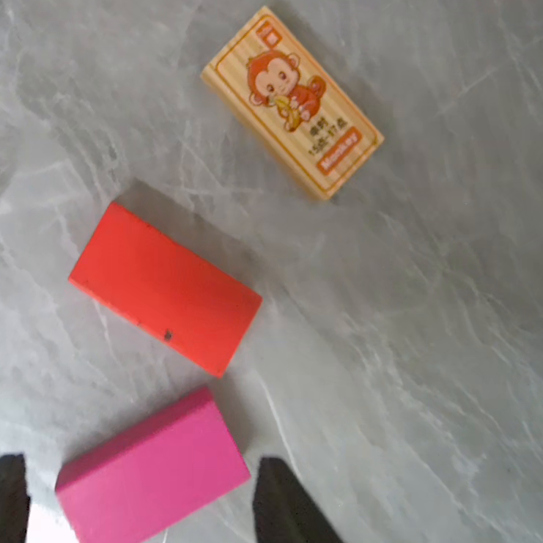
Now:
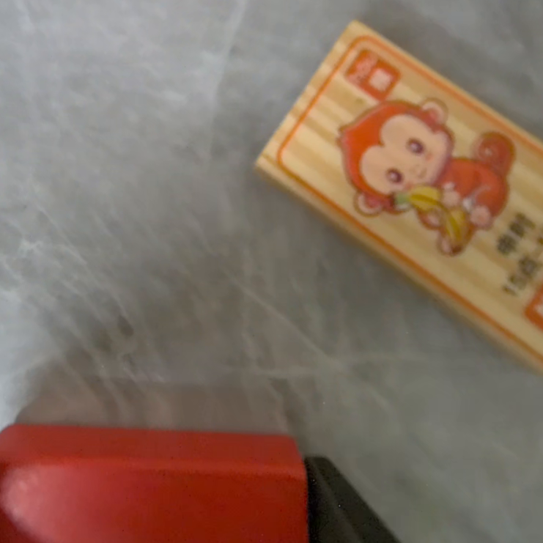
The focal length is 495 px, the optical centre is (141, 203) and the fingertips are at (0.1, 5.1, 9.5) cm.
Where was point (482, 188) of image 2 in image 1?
[309, 102]
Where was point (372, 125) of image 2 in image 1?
[264, 60]
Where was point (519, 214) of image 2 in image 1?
[322, 117]
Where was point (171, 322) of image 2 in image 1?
[140, 155]
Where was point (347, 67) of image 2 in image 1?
[257, 28]
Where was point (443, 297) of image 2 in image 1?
[282, 152]
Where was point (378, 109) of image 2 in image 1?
[268, 53]
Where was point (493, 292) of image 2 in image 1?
[304, 152]
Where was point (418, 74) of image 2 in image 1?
[289, 39]
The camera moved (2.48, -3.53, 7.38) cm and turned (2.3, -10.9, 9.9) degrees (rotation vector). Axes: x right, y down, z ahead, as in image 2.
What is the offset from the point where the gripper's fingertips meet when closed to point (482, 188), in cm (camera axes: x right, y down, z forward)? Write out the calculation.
Match in image 1: (309, 102)
Lens distortion: small, but non-square pixels can throw off triangulation
Depth by eye ~ 8.3 cm
Right of the camera = (x - centre x) * depth / focal length = (482 - 141) * 8.3 / 495 = 5.7 cm
Down from the camera = (y - centre y) * depth / focal length = (188 - 203) * 8.3 / 495 = -0.3 cm
Offset = (right, down, depth) - fingertips = (5.7, -0.3, 8.3) - (0.1, 5.1, 9.5) = (5.6, -5.4, -1.2) cm
If I closed now, would that point be between the fingertips? no
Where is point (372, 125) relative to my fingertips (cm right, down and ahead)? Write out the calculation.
Match in image 1: (264, 60)
Lens distortion: small, but non-square pixels can throw off triangulation
Depth by eye ~ 8.6 cm
Right of the camera = (x - centre x) * depth / focal length = (372 - 141) * 8.6 / 495 = 4.0 cm
Down from the camera = (y - centre y) * depth / focal length = (125 - 203) * 8.6 / 495 = -1.4 cm
Offset = (right, down, depth) - fingertips = (4.0, -1.4, 8.6) - (0.1, 5.1, 9.5) = (3.9, -6.5, -0.9) cm
If I closed now, would that point be between the fingertips? no
